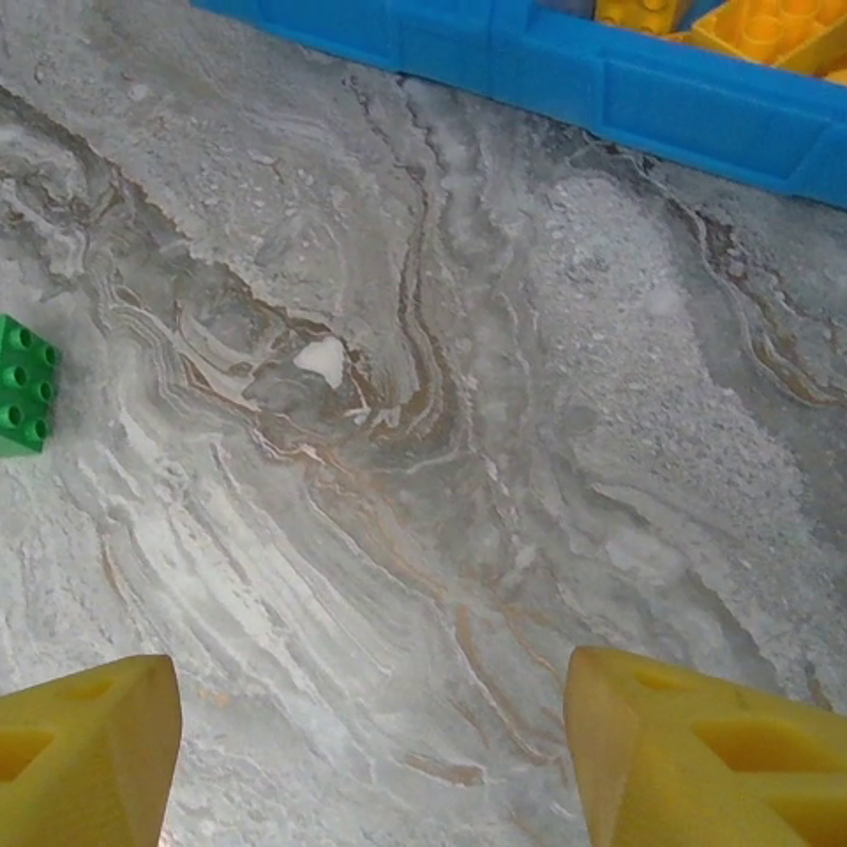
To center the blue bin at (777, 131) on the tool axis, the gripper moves 13 cm right and 6 cm up.
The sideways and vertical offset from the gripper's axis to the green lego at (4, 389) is 14 cm left and 3 cm down.
